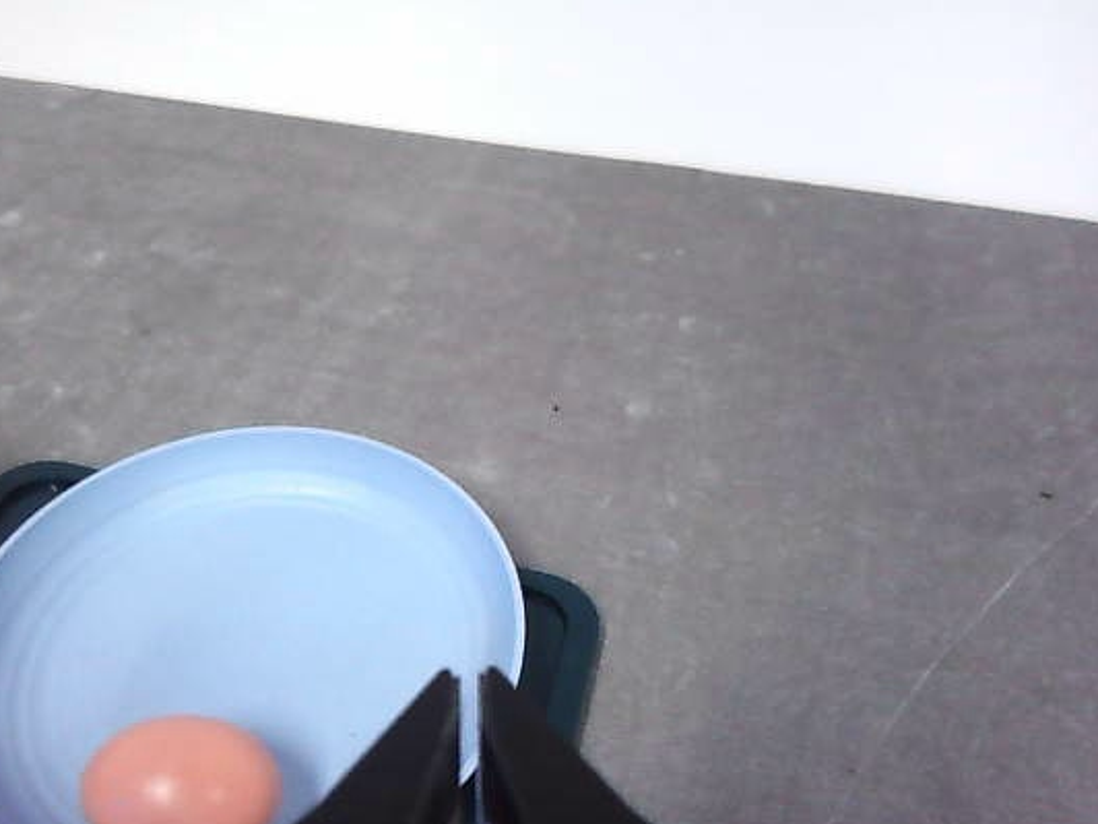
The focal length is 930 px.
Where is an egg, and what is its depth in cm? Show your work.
Location: (184, 789)
Endpoints: (81, 790), (279, 790)
Size in pixels = 279 - 81 = 198 px
Physical size: about 5.9 cm
Distance from the camera = focal length * physical size / size in pixels = 930 * 5.9 / 198 = 27.7 cm
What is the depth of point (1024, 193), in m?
0.624
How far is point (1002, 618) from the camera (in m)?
0.377
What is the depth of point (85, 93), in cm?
75.2
